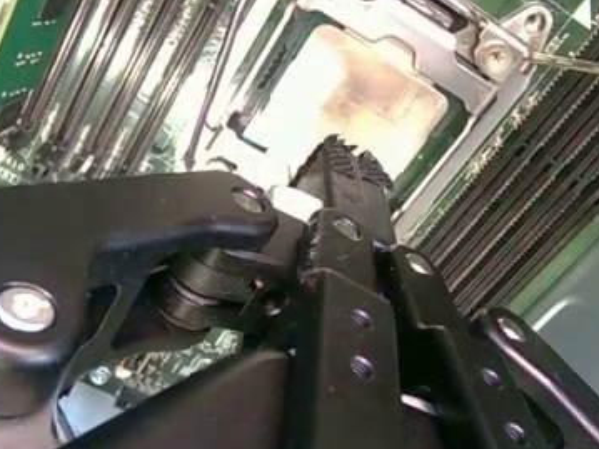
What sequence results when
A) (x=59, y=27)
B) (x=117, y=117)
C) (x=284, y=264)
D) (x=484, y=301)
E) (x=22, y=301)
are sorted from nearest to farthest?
1. (x=22, y=301)
2. (x=284, y=264)
3. (x=59, y=27)
4. (x=117, y=117)
5. (x=484, y=301)

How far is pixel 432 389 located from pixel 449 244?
4.63 inches

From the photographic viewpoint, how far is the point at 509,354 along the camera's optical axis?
0.370 ft

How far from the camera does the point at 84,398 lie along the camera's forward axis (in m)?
0.255

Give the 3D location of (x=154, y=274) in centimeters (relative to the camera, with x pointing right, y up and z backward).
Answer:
(-2.4, -0.8, -10.7)

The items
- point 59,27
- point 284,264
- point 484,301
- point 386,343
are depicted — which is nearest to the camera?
point 386,343

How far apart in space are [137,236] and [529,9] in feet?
0.426

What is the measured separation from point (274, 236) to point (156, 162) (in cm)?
9.1

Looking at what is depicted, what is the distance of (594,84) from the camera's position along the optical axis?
183 mm

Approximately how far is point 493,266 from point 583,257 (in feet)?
0.093

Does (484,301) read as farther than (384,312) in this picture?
Yes

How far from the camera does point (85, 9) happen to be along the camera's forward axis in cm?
17.2

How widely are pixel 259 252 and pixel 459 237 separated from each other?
0.111m

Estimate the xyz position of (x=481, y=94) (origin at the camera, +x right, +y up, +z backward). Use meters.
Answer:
(0.049, 0.035, -0.177)

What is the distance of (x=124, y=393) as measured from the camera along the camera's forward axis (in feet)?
0.815

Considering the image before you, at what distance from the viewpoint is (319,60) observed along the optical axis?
175 millimetres

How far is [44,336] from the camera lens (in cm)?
6.7

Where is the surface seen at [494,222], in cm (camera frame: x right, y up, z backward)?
(6.0, 0.1, -20.5)

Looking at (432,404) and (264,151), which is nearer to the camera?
(432,404)

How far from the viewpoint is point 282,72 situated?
17.8cm

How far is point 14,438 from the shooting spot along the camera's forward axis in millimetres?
66

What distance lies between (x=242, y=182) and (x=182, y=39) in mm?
77

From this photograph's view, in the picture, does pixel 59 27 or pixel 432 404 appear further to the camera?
pixel 59 27
